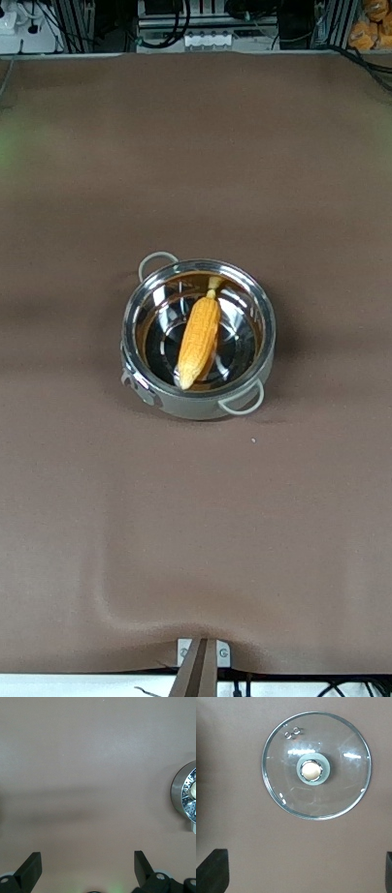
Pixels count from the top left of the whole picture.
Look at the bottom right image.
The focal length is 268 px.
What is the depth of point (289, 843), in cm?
62.5
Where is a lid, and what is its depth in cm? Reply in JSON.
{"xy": [315, 765], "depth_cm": 53.5}
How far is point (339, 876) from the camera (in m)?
0.624
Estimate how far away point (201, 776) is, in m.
0.621
